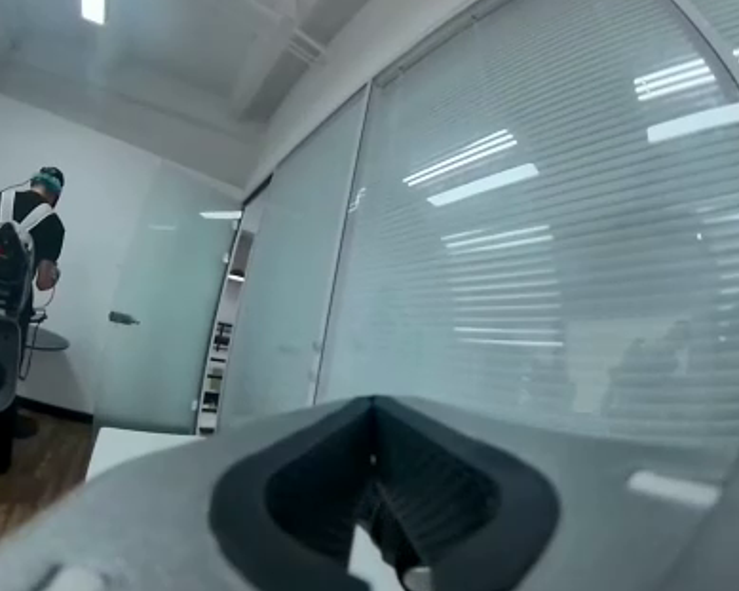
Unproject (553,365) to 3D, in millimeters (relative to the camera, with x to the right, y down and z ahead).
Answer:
(344, 138, 490)

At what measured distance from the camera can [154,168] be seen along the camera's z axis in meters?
1.97

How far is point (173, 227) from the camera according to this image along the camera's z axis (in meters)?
2.03

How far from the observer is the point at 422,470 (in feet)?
0.27

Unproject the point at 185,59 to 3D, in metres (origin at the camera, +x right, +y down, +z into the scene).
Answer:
(-1.761, -2.205, 1.872)

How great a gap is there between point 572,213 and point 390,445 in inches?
24.18

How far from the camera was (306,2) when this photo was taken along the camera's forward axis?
1.50m

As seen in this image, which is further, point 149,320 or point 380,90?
point 149,320

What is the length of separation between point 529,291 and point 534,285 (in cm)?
1.6

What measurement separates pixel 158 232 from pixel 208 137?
1.12 metres

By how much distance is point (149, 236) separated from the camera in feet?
6.26

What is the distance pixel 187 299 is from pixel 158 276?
0.959 feet

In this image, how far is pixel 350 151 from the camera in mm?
1123

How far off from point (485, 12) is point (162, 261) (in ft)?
8.37

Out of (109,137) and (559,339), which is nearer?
(559,339)

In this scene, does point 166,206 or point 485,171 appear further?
point 166,206

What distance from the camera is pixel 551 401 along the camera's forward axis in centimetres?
47.5

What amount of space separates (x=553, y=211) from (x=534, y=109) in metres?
0.30

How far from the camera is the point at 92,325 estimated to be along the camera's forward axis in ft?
5.25

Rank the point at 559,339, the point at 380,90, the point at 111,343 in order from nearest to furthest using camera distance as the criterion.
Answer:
the point at 559,339 < the point at 380,90 < the point at 111,343

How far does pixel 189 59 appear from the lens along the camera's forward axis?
6.166 ft

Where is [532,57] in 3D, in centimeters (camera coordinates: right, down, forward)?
(47.9, -65.7, 59.0)

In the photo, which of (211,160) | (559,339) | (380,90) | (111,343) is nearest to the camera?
(559,339)
